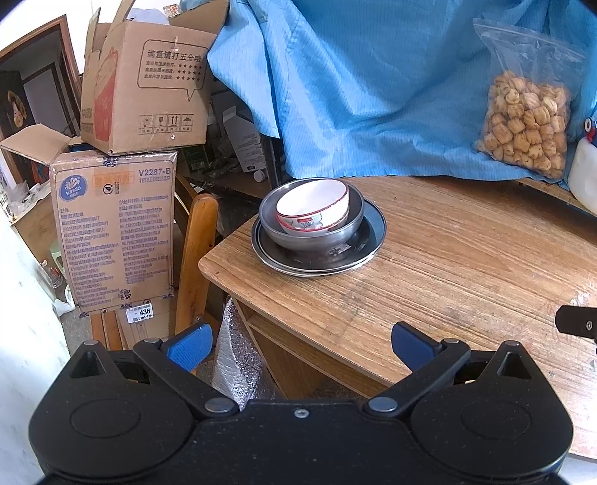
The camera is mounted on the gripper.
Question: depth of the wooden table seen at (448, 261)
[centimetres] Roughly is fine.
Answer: 31 centimetres

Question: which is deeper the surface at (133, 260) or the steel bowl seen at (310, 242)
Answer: the surface at (133, 260)

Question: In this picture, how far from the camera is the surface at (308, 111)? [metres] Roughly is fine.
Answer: 0.41 metres

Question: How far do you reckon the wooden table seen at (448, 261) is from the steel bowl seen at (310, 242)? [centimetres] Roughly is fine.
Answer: 17 centimetres

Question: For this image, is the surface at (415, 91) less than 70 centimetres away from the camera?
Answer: yes

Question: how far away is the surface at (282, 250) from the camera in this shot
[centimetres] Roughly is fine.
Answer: 31 centimetres

